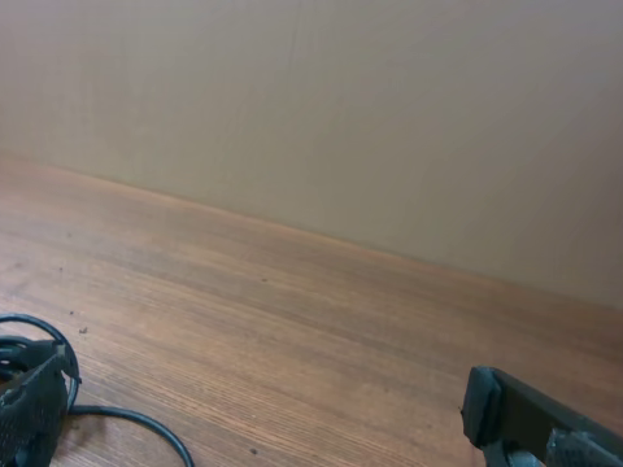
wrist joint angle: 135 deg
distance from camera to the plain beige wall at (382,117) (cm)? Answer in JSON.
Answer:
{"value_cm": 57.2}
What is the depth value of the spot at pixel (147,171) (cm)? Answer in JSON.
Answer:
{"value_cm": 69.1}
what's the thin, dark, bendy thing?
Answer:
a black cable or cord
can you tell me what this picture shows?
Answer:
a brown wood-grain surface against a plain beige wall, with a dark cable at the lower left and dark gripper parts at the bottom corners.
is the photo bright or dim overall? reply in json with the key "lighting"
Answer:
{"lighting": "dim"}
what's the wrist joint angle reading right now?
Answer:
135 deg
